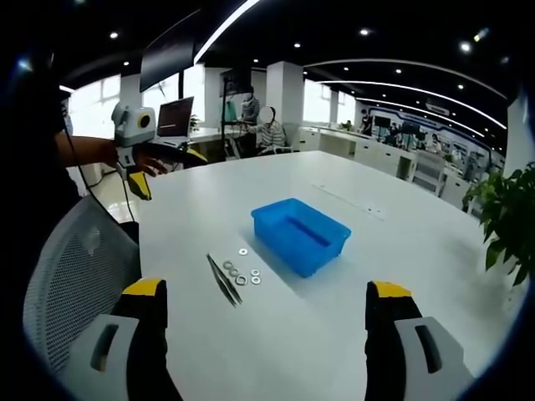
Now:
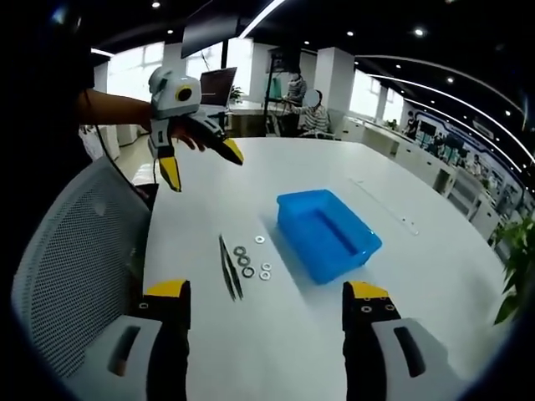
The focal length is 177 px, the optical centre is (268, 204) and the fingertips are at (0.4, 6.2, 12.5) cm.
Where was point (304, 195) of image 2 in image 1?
[274, 206]
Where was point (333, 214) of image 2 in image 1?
[302, 217]
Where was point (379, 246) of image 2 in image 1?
[348, 234]
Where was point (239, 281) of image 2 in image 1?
[235, 289]
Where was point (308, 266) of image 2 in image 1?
[291, 265]
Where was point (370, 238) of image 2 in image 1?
[340, 230]
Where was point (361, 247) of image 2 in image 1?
[333, 239]
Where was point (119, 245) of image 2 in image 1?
[118, 279]
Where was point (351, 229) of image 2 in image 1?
[321, 226]
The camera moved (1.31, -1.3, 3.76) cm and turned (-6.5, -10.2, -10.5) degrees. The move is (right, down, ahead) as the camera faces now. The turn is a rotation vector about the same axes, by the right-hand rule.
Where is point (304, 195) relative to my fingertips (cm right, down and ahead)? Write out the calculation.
Same point in image 1: (274, 206)
Lens distortion: small
Corrected for the turn = (274, 206) rotated by (6.5, 10.2, 10.5) degrees = (307, 190)
Disparity in y = 190 - 195 = -5 px, too small to triangulate
Depth by eye ~ 33.7 cm
Right of the camera ~ 7.0 cm
Down from the camera ~ -1.6 cm
From the fingertips = (right, down, depth) - fingertips = (7.0, -1.6, 33.7) - (0.4, 6.2, 12.5) = (6.6, -7.8, 21.2) cm
Would closing now pinch that exact spot? no
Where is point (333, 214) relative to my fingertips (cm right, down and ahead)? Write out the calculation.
Same point in image 1: (302, 217)
Lens distortion: small
Corrected for the turn = (302, 217) rotated by (6.5, 10.2, 10.5) degrees = (335, 206)
Disparity in y = 206 - 214 = -8 px, too small to triangulate
Depth by eye ~ 34.2 cm
Right of the camera ~ 13.1 cm
Down from the camera ~ 2.0 cm
From the fingertips = (right, down, depth) - fingertips = (13.1, 2.0, 34.2) - (0.4, 6.2, 12.5) = (12.7, -4.2, 21.7) cm
Would closing now pinch that exact spot? no
